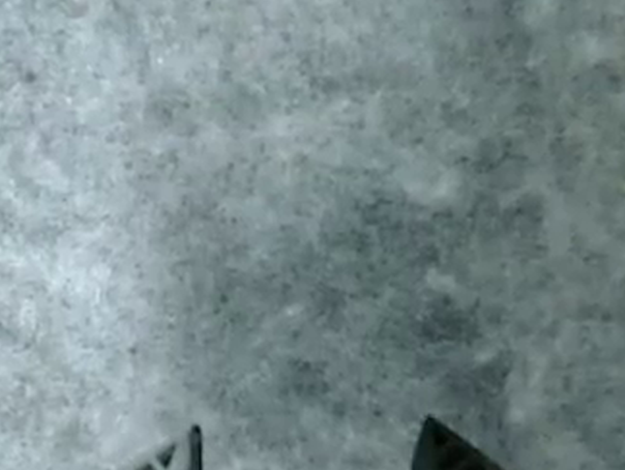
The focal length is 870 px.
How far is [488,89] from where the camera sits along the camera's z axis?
0.437 ft

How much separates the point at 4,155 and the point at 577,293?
0.090 metres

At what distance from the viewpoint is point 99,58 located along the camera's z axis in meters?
0.136

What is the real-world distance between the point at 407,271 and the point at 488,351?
1.7 centimetres

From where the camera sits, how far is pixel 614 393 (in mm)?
132

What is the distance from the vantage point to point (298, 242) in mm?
135

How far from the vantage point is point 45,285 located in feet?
0.448

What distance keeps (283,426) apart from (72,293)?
0.129 feet

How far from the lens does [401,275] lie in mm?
134

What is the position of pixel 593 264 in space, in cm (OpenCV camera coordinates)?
(4.2, 0.4, 13.2)

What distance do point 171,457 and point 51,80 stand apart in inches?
2.40

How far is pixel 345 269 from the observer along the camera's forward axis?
13.4 cm

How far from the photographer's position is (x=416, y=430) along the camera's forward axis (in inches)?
5.22

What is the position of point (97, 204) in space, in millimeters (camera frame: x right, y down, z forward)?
(-33, -5, 136)

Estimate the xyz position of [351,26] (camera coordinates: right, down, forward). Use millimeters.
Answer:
(6, -31, 134)

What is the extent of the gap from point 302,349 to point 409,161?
0.033m

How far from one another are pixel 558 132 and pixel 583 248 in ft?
0.058

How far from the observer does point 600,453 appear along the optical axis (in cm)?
13.2
